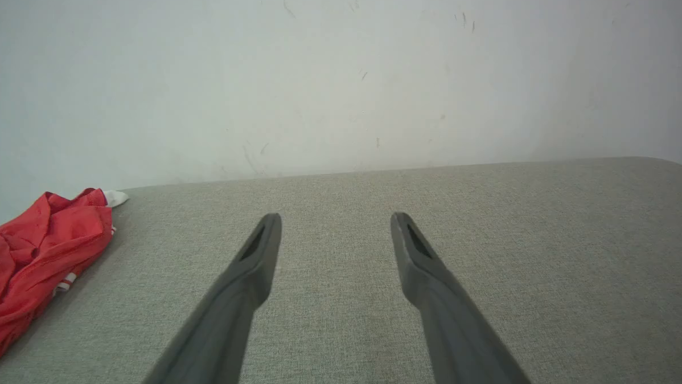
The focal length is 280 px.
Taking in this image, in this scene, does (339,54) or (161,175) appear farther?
(161,175)

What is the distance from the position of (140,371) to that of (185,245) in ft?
0.431

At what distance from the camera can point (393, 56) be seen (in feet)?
1.522

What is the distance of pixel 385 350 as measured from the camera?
0.681ft

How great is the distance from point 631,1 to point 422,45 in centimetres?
36.7

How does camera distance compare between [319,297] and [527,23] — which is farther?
[527,23]

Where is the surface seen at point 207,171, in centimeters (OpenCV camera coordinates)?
(-27.7, -4.2, 58.2)

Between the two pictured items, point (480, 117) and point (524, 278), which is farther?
point (480, 117)

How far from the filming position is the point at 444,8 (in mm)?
423

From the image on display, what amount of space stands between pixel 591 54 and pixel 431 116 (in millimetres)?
305

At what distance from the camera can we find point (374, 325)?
22.3cm

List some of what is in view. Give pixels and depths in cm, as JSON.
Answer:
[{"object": "garment", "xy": [34, 262], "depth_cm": 24.5}]

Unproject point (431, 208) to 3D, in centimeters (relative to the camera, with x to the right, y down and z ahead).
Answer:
(11.0, 2.0, 34.2)

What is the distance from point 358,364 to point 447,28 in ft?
1.592

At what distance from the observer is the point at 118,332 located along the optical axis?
230 mm

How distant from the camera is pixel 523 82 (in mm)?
499

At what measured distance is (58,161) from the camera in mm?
550

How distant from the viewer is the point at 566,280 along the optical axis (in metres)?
0.246
